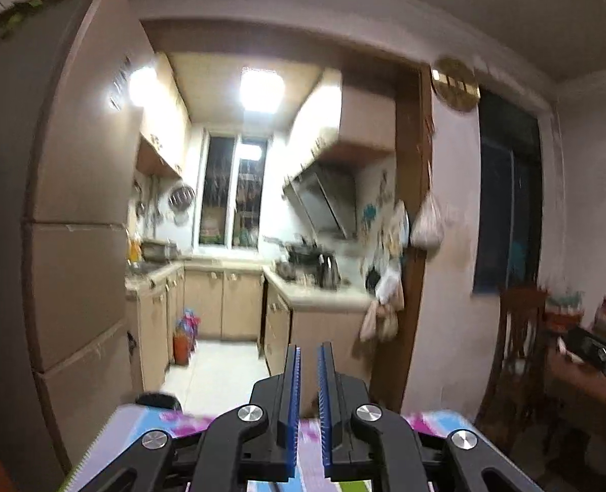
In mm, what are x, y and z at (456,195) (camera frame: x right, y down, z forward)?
(786, -272, 1455)

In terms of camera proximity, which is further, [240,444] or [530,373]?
[530,373]

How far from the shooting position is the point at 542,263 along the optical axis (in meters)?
1.777

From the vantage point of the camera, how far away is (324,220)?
2575mm

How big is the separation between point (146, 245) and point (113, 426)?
2.415 m

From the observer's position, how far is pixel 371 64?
1.436 m

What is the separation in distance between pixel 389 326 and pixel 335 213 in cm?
101.6

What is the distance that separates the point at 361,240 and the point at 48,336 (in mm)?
1943

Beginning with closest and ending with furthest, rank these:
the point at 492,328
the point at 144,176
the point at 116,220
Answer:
the point at 116,220 → the point at 492,328 → the point at 144,176

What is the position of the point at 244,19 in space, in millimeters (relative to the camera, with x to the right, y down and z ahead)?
(-279, -1091, 1184)

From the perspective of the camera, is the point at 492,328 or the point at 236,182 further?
the point at 236,182

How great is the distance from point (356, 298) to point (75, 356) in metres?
1.445

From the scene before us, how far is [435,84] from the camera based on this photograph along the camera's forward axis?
1.405 m

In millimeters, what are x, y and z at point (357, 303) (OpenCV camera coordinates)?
(296, 309, 1660)

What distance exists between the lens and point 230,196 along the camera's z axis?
11.232 ft

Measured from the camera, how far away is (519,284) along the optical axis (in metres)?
1.760

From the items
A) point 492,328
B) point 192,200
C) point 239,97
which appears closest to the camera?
point 492,328

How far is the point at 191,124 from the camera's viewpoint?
3.181 meters

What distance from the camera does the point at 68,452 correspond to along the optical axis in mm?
504

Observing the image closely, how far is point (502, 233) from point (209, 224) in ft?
9.373

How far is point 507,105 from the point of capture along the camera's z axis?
168.3 centimetres

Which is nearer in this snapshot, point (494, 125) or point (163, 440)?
point (163, 440)

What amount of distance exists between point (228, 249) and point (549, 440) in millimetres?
3419
